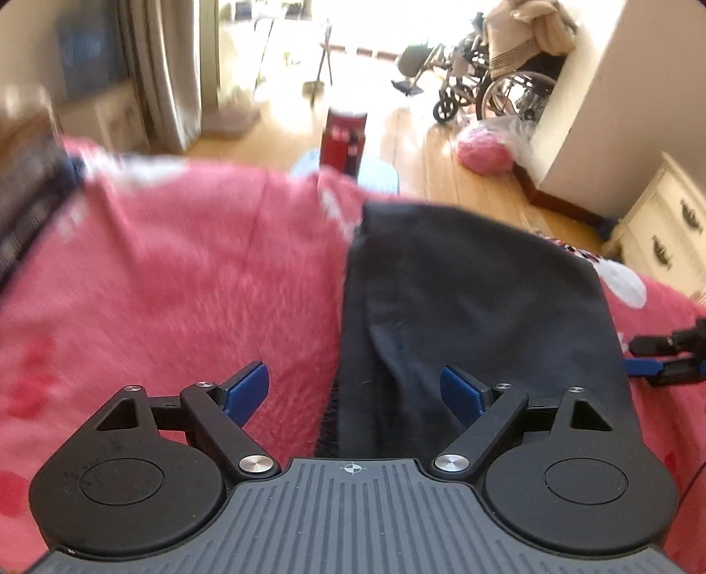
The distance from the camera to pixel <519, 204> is 117.6 centimetres.
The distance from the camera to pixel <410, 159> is 123.7 centimetres.
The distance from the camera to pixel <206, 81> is 117.8 centimetres.
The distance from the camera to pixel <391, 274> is 18.3 centimetres.
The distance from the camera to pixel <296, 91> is 152.0 centimetres.
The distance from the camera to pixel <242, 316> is 20.8 centimetres.
